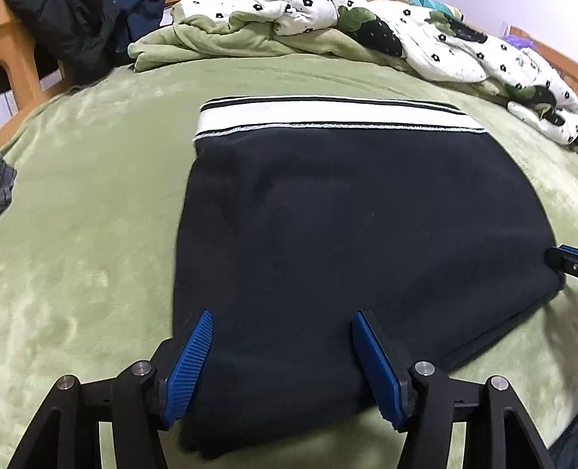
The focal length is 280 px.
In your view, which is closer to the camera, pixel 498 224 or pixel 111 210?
pixel 498 224

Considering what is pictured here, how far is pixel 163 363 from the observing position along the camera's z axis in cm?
7.3

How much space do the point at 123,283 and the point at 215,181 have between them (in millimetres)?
103

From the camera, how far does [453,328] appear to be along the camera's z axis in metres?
0.121

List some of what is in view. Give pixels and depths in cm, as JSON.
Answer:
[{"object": "pants", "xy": [353, 247], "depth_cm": 16.4}, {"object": "bed", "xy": [84, 269], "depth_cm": 17.4}]

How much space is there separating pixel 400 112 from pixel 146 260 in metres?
0.281

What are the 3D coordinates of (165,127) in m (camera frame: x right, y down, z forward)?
(-0.169, -0.149, 0.332)

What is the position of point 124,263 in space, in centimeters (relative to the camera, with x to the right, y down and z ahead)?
(-12.4, 2.1, 18.1)

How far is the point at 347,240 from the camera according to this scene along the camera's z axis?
16.8cm

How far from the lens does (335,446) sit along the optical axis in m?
0.110

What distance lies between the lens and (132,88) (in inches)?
19.21

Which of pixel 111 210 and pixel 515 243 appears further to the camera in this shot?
pixel 111 210

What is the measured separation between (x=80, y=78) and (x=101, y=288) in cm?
80.6

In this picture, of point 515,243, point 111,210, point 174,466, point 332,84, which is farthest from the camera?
point 332,84

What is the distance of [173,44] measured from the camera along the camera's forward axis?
1.915 ft

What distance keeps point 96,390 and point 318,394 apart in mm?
88

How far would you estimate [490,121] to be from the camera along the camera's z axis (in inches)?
18.66

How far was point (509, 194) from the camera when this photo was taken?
19.6 centimetres
